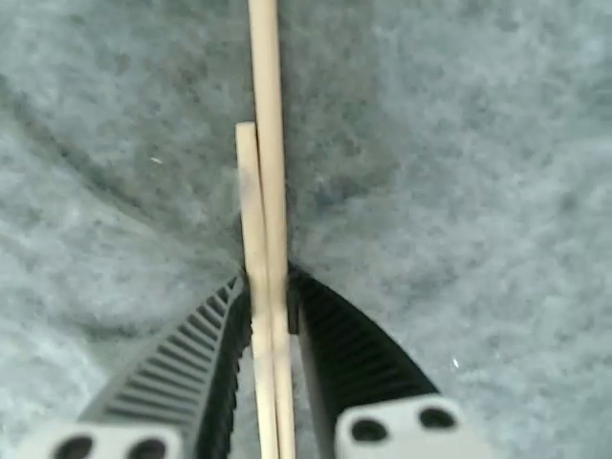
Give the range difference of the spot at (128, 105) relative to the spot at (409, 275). -24 mm
